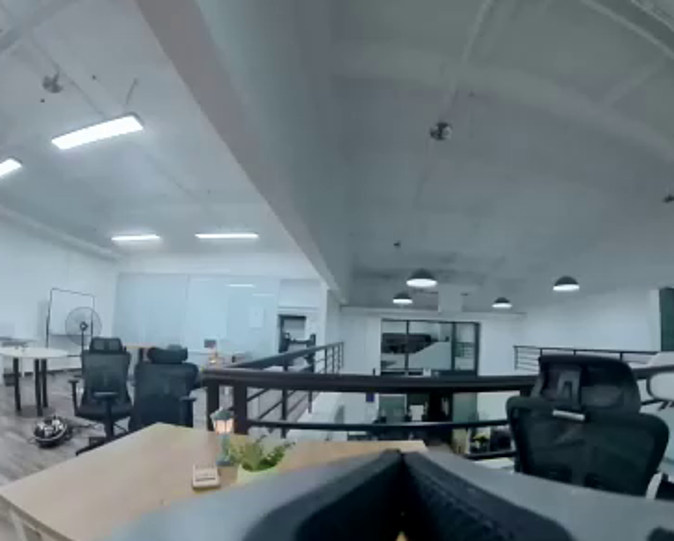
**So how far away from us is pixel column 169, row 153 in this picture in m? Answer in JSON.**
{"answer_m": 3.22}

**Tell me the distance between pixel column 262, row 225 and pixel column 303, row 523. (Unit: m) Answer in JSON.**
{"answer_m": 4.97}

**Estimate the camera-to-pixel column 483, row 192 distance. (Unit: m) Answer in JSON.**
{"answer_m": 3.48}

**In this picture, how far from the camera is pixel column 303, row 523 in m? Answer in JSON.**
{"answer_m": 0.05}

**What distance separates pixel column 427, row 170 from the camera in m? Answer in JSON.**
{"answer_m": 3.32}

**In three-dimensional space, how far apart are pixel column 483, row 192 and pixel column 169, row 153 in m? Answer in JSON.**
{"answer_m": 3.99}

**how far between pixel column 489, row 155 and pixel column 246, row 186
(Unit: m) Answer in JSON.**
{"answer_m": 3.11}

